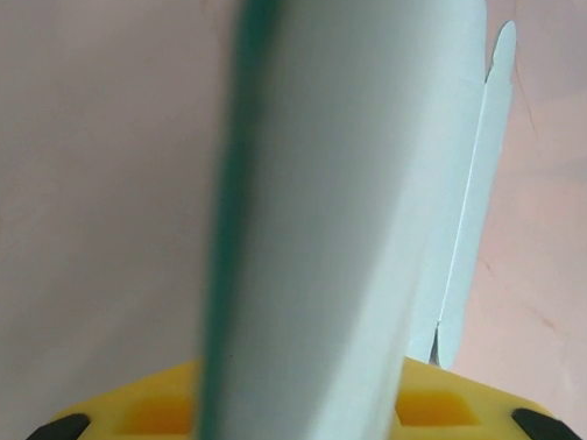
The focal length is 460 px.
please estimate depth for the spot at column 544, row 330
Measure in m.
0.344 m.
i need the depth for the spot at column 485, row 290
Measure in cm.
31.9 cm.
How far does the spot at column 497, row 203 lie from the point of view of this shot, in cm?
33.4 cm.
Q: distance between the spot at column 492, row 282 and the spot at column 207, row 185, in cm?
21.2 cm.
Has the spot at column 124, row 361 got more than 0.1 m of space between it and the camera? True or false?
True.
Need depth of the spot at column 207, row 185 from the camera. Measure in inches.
9.3 in.
